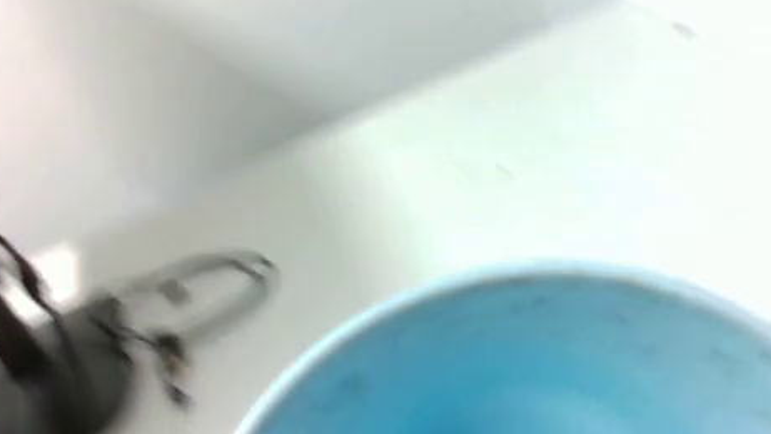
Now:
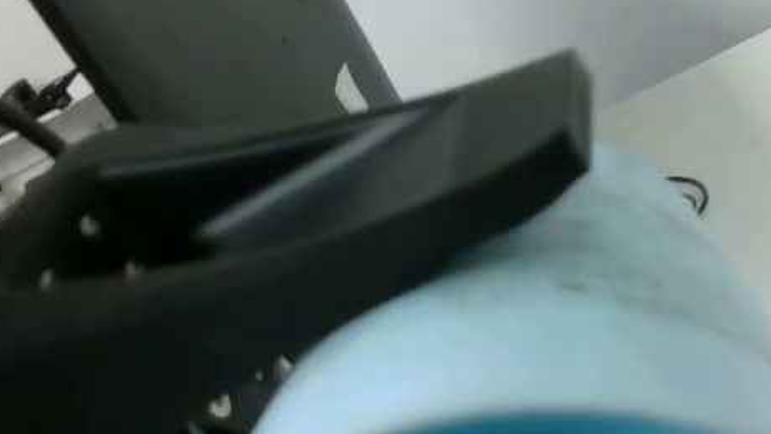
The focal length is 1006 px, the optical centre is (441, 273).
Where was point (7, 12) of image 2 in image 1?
out of view
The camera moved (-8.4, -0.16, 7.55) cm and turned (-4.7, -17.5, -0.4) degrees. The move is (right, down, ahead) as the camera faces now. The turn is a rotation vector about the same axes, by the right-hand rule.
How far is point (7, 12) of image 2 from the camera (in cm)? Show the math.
In image 1: out of view, so can't triangulate
Estimated depth ≈ 96.2 cm
